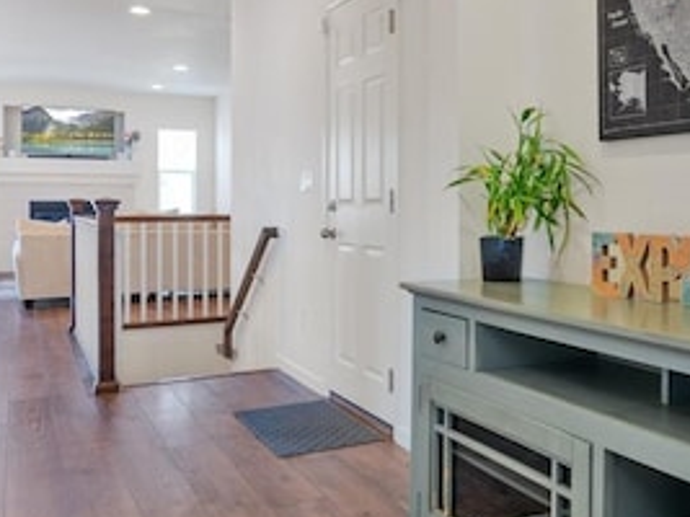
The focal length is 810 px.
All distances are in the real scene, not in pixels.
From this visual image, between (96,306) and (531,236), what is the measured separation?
10.3 feet

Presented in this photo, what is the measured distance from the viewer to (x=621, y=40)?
2178 mm

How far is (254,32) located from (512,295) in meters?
4.25

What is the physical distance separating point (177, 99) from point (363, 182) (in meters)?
9.72

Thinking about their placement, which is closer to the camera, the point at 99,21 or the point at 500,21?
the point at 500,21

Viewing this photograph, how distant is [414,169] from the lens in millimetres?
3382

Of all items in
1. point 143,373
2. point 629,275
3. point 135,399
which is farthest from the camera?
point 143,373

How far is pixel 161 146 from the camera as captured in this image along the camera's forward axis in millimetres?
13037

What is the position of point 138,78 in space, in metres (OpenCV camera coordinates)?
(-2.69, -2.43, 11.64)

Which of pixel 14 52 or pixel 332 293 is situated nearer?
pixel 332 293

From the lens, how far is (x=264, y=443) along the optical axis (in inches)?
144

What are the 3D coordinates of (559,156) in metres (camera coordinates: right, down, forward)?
(0.66, -0.31, 2.41)

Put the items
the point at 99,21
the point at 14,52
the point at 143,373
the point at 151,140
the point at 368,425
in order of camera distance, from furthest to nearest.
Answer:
the point at 151,140
the point at 14,52
the point at 99,21
the point at 143,373
the point at 368,425

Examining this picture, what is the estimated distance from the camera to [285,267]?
5.18 meters

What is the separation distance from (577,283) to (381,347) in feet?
4.95

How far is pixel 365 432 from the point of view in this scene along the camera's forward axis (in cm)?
372

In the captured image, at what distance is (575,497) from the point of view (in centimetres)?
164

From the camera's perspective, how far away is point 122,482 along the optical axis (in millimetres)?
3263

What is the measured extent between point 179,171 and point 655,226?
11.7m

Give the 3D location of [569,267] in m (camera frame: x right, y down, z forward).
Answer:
(0.71, 0.03, 2.47)

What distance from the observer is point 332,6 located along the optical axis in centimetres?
432

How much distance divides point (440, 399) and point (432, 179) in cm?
89

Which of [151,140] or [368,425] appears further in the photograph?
[151,140]
